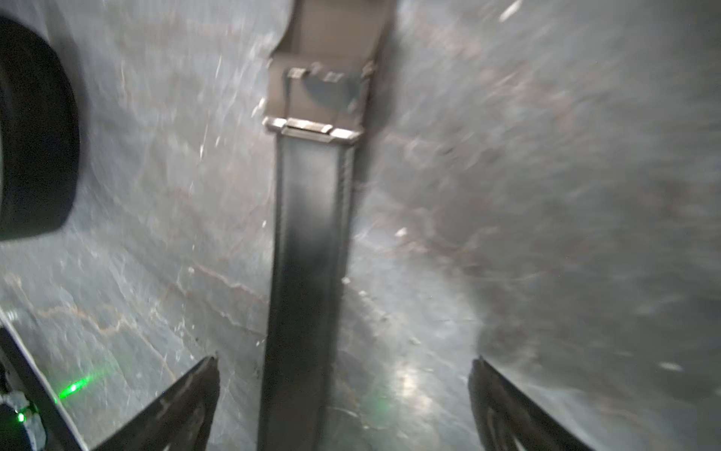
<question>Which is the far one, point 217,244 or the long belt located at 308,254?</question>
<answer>point 217,244</answer>
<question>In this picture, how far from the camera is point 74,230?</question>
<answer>19.9cm</answer>
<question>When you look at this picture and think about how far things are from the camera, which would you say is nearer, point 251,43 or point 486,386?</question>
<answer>point 486,386</answer>
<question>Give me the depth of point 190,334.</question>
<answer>16.8cm</answer>
